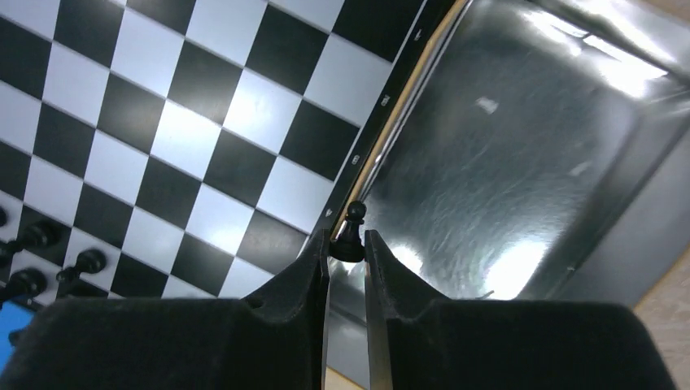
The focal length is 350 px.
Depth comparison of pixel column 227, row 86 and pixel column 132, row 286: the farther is pixel column 132, row 286.
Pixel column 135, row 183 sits 19.1 cm from the camera.
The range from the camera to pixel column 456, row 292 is 19.5 cm.
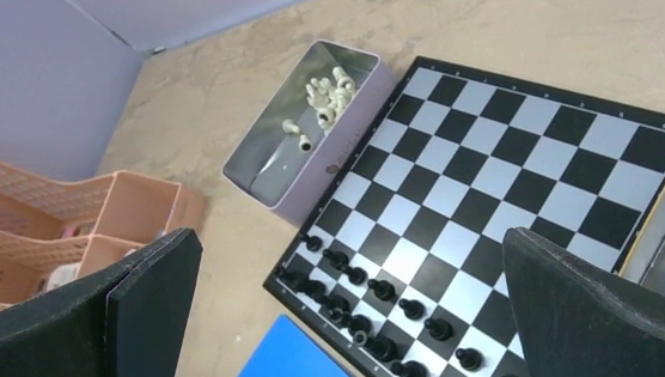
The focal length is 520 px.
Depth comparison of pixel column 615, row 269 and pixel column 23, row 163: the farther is pixel column 23, row 163.
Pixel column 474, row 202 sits 41.7 cm from the camera.
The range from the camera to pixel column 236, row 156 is 58.3 cm.
